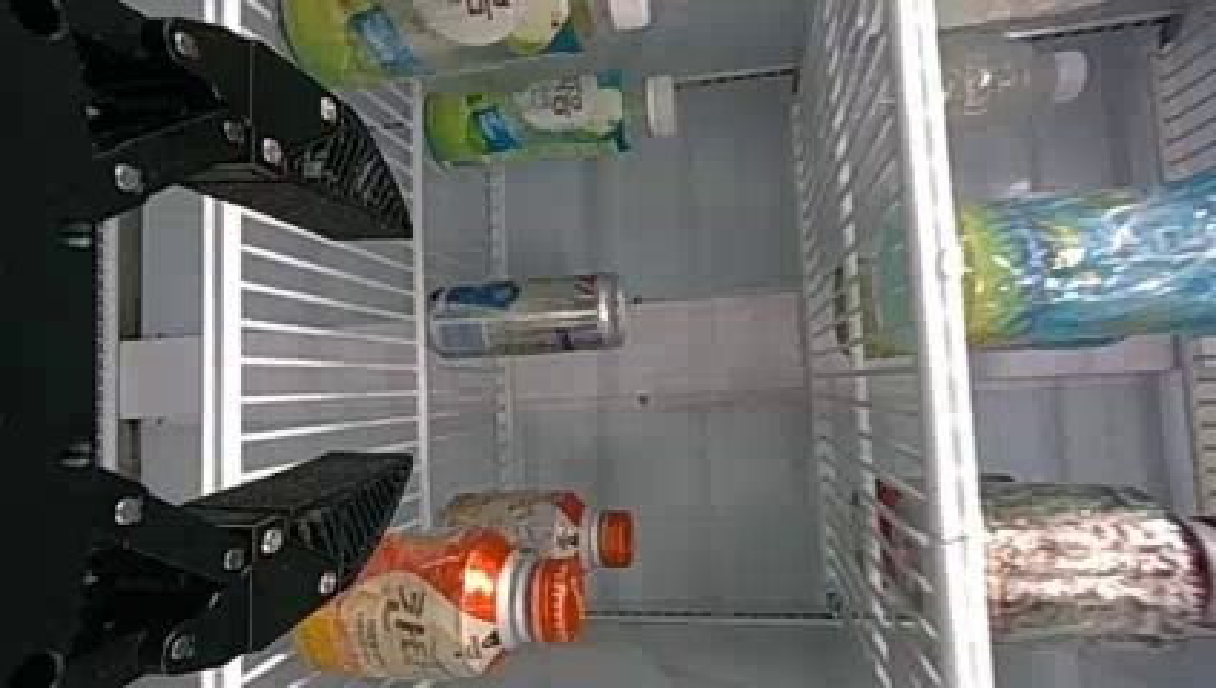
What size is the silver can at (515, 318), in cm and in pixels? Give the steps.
Physical span ~ 13.4 cm
Opposite edges: (430, 324), (624, 311)
Apparent span = sqrt((624 - 430)**2 + (324 - 311)**2) = 194 px
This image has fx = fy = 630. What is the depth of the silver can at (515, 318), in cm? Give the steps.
Distance = focal length * physical span / apparent span = 630 * 13.4 / 194 = 43.5 cm
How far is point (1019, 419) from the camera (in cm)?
52.0
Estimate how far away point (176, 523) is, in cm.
10.1
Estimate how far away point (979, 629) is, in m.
0.20
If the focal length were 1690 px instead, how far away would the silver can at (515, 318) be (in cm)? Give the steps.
Distance = focal length * physical span / apparent span = 1690 * 13.4 / 194 = 116.7 cm
